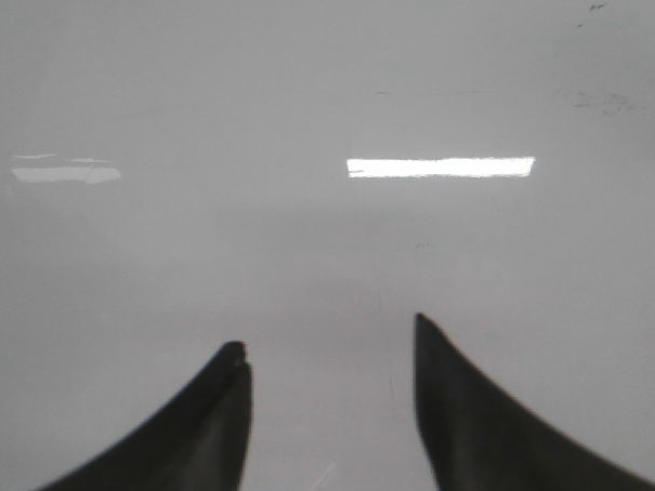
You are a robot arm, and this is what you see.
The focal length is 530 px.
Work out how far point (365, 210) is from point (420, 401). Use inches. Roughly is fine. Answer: 9
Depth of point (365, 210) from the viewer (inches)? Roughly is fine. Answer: 14
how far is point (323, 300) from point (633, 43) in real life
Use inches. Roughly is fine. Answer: 10
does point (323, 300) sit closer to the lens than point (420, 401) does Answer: no
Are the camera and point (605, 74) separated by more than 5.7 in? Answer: yes
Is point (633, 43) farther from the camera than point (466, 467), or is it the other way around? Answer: point (633, 43)
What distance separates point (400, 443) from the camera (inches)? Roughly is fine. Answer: 13
